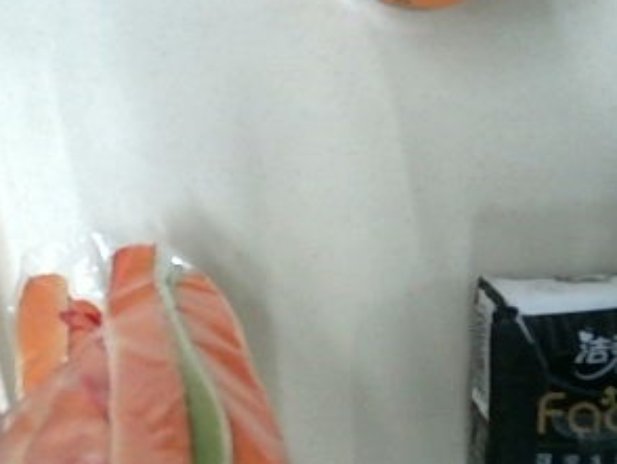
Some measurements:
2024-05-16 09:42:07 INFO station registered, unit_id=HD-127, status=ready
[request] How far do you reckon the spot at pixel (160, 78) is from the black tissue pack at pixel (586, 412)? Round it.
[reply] 14 cm
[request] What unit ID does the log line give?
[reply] The unit ID in the log line is HD-127.
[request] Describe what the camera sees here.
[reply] A pale, lightly speckled surface fills most of the view. A clear plastic bag with orange and green contents is at the lower left, and a black package with white and gold lettering is at the lower right. A small part of something orange shows at the top edge.
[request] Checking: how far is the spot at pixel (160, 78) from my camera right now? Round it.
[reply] 22 cm
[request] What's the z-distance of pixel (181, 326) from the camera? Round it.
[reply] 16 cm
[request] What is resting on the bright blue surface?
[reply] The surface is off-white, not blue.
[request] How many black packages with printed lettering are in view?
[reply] There is one black package with printed lettering.
